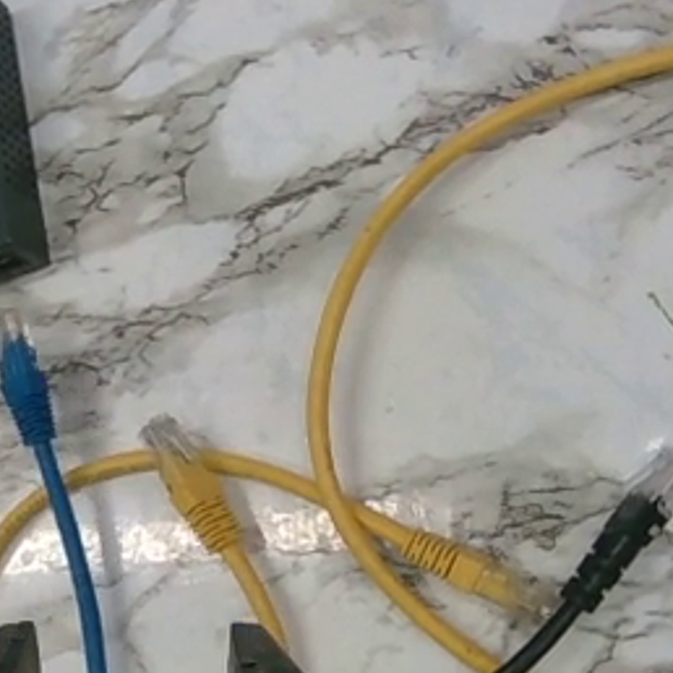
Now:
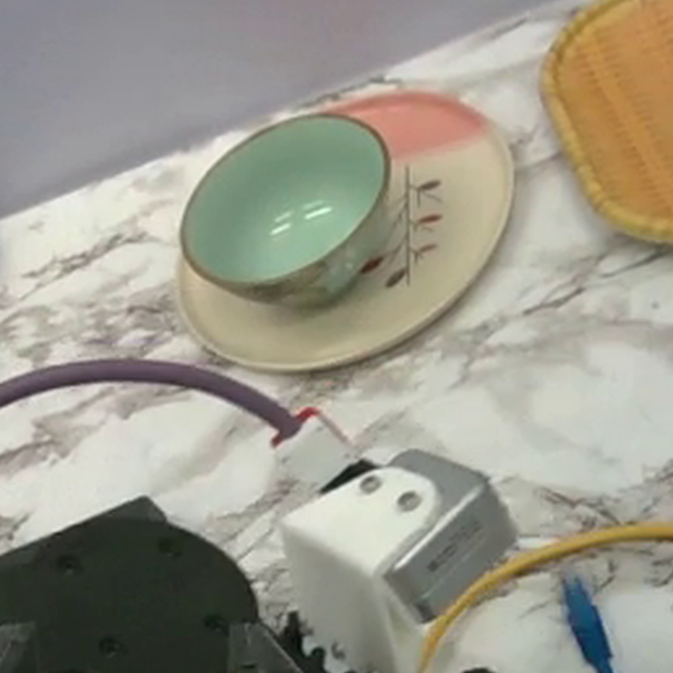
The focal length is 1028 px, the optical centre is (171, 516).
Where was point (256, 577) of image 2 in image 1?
[150, 109]
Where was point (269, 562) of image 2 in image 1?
[170, 82]
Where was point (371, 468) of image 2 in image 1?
out of view
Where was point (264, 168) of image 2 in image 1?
out of view
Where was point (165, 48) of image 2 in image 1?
out of view
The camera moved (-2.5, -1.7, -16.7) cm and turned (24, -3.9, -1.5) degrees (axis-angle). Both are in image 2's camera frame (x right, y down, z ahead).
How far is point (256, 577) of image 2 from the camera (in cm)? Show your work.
Same point in image 1: (150, 109)
Lens distortion: small
Without the rotation = (150, 109) rotated by (-24, 3.9, 1.5) degrees = (225, 560)
Disparity in x = 225 - 256 = -31 px
Pixels from centre = 225 - 171 = 54 px
Depth = (focal length × move right - pixels from centre × move ahead) / disparity = (1028 × (-2.5) - 54 × (-16.7)) / (-31) = (-2570 - (-901.8)) / (-31) = -1668.2 / (-31) = 53.8 cm
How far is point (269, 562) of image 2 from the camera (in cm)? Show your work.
Same point in image 1: (170, 82)
Lens distortion: small
Without the rotation = (170, 82) rotated by (-24, 3.9, 1.5) degrees = (243, 537)
Disparity in x = 243 - 269 = -26 px
Pixels from centre = 243 - 171 = 72 px
Depth = (focal length × move right - pixels from centre × move ahead) / disparity = (1028 × (-2.5) - 72 × (-16.7)) / (-26) = (-2570 - (-1202.4)) / (-26) = -1367.6 / (-26) = 52.6 cm
